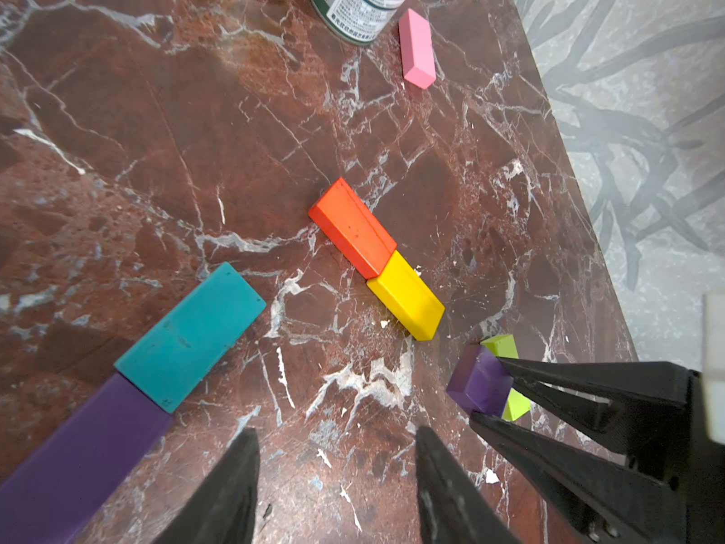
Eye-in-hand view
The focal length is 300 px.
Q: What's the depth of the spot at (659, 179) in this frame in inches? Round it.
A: 20 inches
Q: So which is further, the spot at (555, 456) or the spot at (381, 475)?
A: the spot at (381, 475)
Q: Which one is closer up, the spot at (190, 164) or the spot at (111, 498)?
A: the spot at (111, 498)
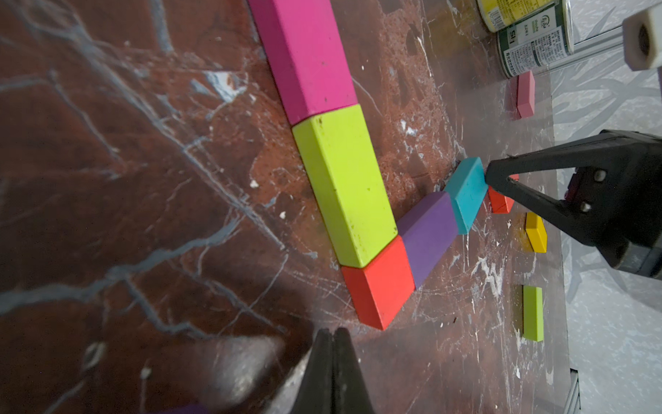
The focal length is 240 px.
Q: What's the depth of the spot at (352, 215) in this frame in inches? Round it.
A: 4 inches
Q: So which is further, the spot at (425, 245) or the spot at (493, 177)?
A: the spot at (493, 177)
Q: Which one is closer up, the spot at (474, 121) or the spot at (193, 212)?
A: the spot at (193, 212)
